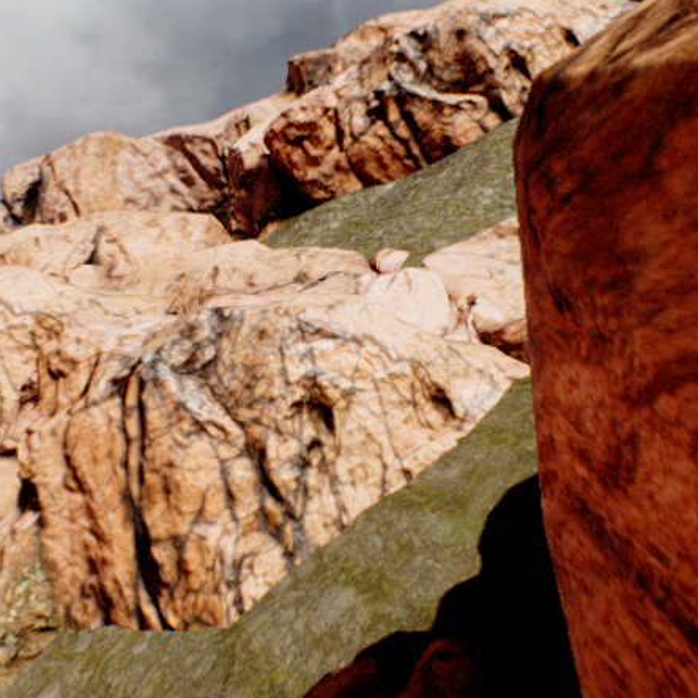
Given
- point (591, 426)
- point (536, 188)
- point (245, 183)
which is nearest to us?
point (536, 188)

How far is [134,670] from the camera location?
1382 cm

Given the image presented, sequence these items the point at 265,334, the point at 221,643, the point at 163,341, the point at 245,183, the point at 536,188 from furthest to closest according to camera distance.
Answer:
1. the point at 245,183
2. the point at 163,341
3. the point at 265,334
4. the point at 221,643
5. the point at 536,188

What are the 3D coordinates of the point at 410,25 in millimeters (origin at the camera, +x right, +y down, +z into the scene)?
(6489, -34502, 52012)

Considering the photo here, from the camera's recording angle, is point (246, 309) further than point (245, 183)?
No

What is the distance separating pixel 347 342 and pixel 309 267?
17.0 meters

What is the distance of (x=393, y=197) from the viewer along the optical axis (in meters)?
47.7

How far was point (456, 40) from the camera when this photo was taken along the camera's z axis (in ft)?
161

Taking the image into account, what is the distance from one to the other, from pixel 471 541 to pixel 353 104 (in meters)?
49.4

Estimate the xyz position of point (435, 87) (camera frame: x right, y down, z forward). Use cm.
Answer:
(888, -2709, 5086)

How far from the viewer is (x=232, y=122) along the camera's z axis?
73.1 m

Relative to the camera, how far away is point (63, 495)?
16.8 metres

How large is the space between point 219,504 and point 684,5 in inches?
588

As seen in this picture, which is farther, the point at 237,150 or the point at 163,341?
the point at 237,150

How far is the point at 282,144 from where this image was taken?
56.0 m

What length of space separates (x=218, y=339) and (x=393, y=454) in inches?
275

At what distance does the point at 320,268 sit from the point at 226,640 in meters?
22.9

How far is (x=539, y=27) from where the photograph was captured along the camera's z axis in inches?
1981

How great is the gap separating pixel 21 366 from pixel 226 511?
2247 centimetres

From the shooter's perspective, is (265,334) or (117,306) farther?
(117,306)

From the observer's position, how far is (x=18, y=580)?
1623 centimetres

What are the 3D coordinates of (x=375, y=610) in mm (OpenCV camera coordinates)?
(591, 5996, 12055)

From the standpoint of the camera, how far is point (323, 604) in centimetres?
1293
